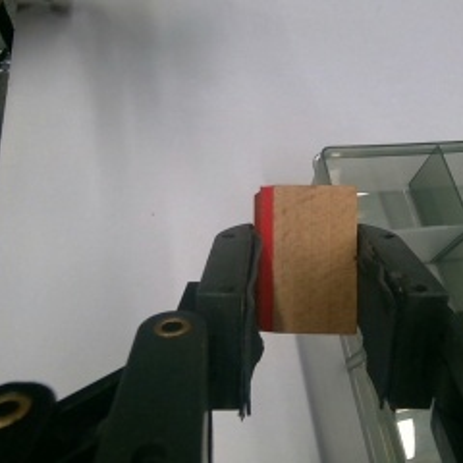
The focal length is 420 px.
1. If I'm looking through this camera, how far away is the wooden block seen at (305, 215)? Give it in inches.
3.3
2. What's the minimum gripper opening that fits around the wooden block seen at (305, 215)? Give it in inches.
0.7
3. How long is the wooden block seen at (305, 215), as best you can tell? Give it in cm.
2.9
